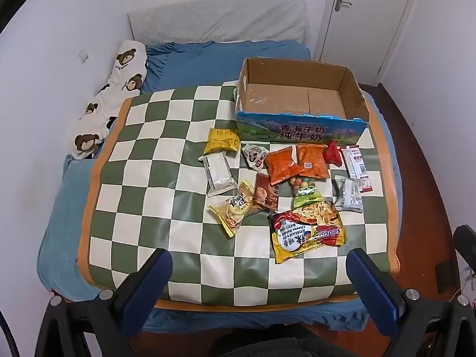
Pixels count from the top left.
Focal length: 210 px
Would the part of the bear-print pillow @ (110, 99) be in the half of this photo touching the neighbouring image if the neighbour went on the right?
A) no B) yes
A
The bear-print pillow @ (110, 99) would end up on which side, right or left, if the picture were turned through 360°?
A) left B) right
A
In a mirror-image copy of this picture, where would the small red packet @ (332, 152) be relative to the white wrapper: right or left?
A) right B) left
B
